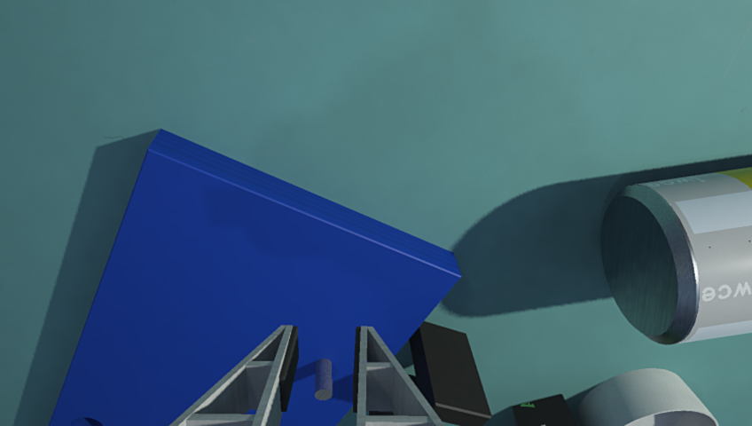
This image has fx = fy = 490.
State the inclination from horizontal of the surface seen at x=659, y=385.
About 84 deg
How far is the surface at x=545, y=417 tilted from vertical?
About 0 deg
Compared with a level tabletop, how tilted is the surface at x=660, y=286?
About 90 deg
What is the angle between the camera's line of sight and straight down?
About 34 deg
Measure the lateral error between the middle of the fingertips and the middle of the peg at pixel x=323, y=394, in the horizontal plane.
About 105 mm
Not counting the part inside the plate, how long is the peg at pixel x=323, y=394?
About 18 mm
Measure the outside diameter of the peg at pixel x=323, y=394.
About 8 mm
